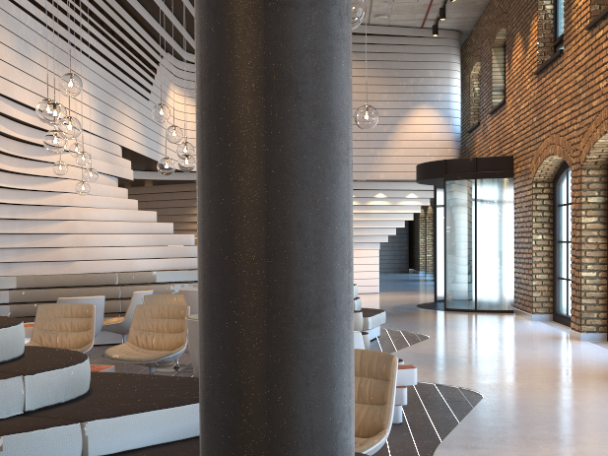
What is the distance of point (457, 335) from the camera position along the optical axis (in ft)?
39.2

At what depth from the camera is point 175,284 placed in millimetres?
12168

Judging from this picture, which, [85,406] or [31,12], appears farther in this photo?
[31,12]

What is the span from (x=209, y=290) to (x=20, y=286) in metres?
9.54

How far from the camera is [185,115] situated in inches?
746

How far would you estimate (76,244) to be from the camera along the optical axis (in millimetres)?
11400

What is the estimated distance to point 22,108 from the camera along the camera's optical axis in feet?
31.9

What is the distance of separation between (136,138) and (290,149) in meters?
13.4

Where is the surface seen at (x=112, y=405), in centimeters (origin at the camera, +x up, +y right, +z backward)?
(-82, -88, -393)

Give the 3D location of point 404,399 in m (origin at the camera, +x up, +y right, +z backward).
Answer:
(-1.22, 0.72, -6.20)

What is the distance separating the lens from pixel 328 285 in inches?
77.3

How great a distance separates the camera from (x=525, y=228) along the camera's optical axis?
47.8 ft

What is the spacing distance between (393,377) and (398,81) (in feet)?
55.0

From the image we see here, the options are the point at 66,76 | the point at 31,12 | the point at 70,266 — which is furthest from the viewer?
the point at 70,266

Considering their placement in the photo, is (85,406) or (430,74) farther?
(430,74)

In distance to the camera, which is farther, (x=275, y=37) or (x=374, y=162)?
(x=374, y=162)

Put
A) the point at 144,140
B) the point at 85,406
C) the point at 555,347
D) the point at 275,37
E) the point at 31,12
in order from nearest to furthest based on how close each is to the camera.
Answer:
the point at 275,37
the point at 85,406
the point at 31,12
the point at 555,347
the point at 144,140

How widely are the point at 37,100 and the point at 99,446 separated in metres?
7.26

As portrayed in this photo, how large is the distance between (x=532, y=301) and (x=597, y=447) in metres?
8.84

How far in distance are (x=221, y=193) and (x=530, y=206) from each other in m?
12.9

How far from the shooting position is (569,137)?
11.9 metres

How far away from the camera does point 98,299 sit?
885 centimetres

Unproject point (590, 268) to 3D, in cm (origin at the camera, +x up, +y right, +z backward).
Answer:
(-52, 362, -1123)
